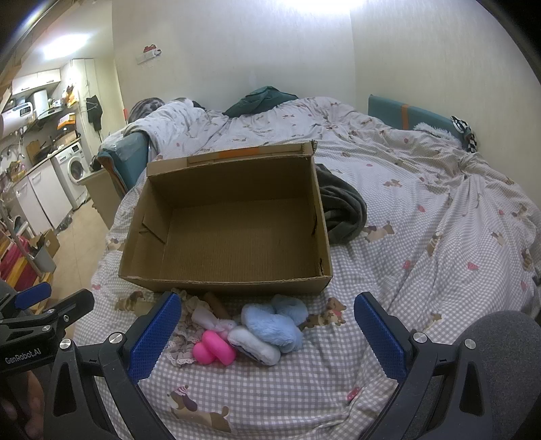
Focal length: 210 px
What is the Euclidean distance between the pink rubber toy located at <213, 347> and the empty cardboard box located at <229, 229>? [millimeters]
It's about 214 mm.
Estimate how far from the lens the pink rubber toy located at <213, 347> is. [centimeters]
That's 19.9 cm.
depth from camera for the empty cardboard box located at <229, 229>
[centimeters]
That's 36.6 cm.
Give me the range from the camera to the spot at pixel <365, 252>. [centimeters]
The depth is 34.2 cm.
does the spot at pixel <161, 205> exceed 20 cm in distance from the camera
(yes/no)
yes
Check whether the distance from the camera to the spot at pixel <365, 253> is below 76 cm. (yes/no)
yes
